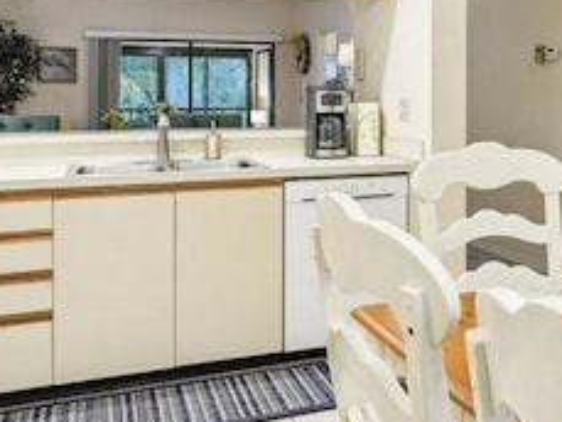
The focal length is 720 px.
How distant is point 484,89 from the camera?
14.2ft

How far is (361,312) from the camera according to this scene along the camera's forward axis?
4.63ft

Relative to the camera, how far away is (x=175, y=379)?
315 cm

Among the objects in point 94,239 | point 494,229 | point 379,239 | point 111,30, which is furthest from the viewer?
point 111,30

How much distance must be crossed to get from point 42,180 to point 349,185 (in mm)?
1215

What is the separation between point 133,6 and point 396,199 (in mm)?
1556

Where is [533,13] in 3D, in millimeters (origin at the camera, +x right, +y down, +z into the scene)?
(1561, -1217, 4144)

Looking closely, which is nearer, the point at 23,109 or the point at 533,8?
the point at 23,109

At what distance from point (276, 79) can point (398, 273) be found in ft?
10.1

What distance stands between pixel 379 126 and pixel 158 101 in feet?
3.53

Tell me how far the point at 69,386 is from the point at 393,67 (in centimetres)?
197

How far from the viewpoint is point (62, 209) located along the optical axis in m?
2.91

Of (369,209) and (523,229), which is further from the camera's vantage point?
(369,209)

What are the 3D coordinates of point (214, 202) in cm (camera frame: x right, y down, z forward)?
(-25, -5, 306)

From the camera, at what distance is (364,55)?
12.3 ft

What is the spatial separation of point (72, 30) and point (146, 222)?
1069mm

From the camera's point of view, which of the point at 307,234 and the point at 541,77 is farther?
the point at 541,77

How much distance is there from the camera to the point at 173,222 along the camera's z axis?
119 inches

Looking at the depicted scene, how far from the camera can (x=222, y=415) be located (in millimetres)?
2805

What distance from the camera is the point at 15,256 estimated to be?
289 cm

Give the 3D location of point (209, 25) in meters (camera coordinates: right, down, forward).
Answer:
(-0.34, -0.93, 3.60)

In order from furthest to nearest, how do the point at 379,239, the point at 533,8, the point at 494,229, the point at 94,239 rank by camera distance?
the point at 533,8 > the point at 94,239 > the point at 494,229 > the point at 379,239

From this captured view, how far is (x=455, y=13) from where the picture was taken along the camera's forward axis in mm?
3199
